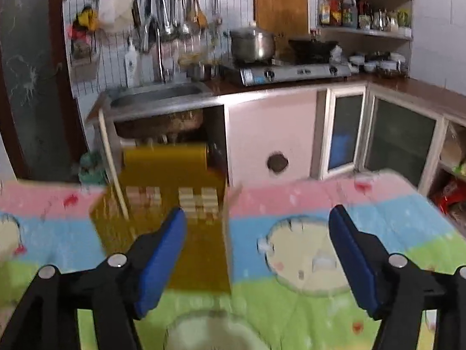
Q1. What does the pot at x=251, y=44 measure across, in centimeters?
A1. ~22.9 cm

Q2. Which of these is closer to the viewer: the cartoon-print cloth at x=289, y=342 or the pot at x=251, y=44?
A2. the cartoon-print cloth

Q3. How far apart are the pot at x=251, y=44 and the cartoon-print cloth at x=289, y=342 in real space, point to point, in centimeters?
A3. ~126.6 cm

